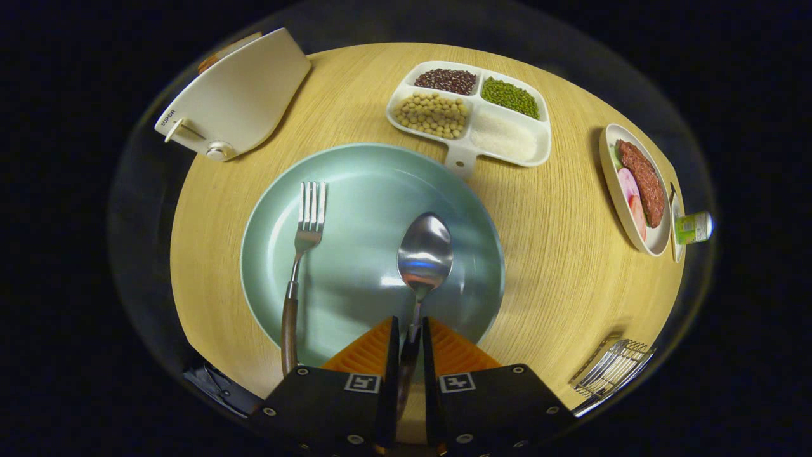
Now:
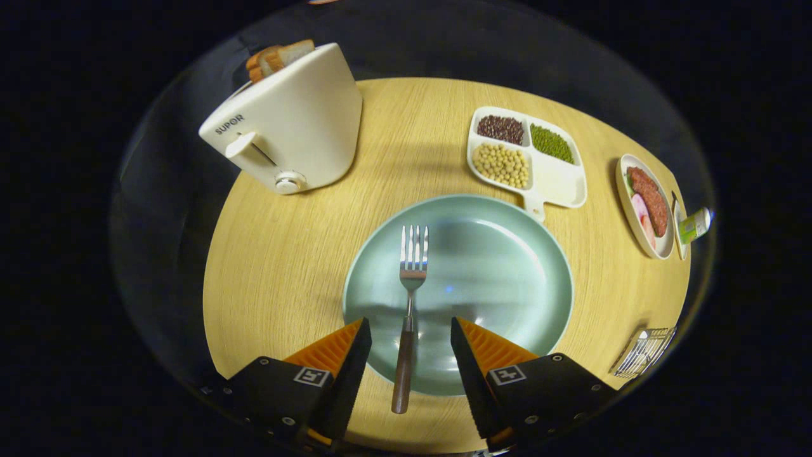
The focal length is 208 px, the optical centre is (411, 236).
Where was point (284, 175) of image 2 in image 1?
[213, 145]
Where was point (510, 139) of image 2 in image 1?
[453, 89]
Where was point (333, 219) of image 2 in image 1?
[254, 182]
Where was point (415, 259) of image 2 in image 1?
[312, 218]
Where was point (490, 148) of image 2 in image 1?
[422, 98]
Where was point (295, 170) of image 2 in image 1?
[221, 140]
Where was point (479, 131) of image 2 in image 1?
[417, 82]
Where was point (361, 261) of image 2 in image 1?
[257, 221]
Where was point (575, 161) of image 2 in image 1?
[539, 116]
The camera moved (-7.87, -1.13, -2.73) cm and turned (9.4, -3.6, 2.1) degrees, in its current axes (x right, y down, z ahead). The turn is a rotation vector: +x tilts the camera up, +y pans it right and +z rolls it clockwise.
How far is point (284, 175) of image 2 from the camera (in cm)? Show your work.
Same point in image 1: (213, 145)
Lens distortion: too large to triangulate
Depth ≈ 17.6 cm
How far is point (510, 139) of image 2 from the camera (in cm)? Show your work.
Same point in image 1: (453, 89)
Lens distortion: too large to triangulate
Depth ≈ 22.1 cm
